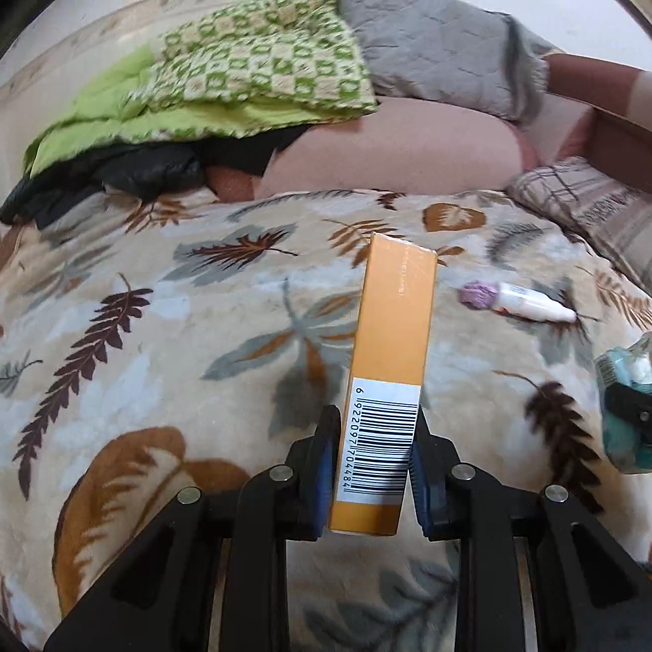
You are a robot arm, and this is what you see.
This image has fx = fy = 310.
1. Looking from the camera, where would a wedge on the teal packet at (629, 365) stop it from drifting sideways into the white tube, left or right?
left
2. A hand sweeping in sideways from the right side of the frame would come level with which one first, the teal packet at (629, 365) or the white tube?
the teal packet
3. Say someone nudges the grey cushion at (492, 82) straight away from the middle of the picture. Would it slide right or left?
right
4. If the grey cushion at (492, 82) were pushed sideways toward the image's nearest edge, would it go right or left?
right
